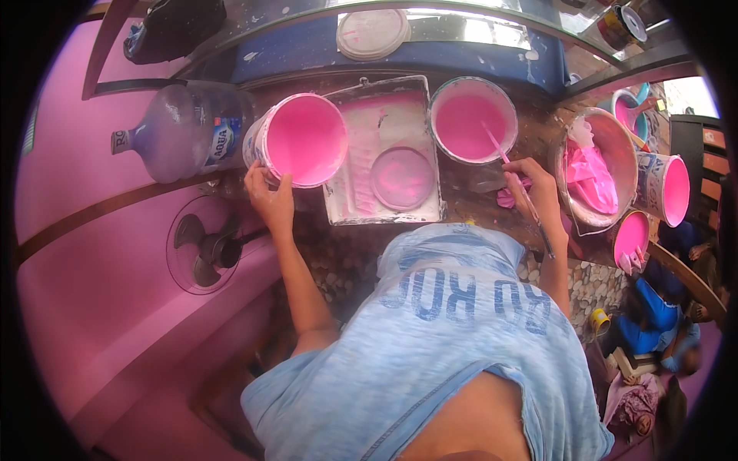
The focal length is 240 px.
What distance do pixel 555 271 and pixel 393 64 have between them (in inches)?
20.67

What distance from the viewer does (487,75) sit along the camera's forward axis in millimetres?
384

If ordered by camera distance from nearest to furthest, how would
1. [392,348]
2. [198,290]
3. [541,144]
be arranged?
[392,348] < [541,144] < [198,290]

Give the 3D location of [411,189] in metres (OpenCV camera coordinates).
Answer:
(0.084, -0.098, 0.539)

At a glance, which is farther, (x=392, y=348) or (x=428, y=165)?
(x=428, y=165)

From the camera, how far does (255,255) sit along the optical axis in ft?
3.949

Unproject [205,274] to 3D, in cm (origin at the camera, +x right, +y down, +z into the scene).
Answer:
(-82.2, 20.7, 90.8)

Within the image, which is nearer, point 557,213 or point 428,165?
point 557,213

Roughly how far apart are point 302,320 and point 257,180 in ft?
0.806

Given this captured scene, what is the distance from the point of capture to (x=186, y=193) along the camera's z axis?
0.741m

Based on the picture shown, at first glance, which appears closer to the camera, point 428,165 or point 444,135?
point 444,135

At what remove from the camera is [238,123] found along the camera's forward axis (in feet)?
1.642

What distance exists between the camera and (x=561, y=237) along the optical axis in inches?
10.81

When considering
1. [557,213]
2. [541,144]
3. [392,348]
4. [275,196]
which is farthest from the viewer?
[541,144]

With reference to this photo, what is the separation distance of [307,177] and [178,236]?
2.249 feet

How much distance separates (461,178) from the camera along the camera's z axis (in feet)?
1.781

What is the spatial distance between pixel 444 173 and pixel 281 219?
1.300ft

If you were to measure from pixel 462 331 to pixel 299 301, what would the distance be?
269 mm

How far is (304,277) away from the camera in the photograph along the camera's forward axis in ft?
1.222

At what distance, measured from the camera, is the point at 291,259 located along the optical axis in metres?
0.363

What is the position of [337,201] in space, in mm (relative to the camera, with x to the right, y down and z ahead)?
(-101, -81, 612)

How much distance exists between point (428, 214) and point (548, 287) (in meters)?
0.323

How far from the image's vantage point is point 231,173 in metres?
0.701
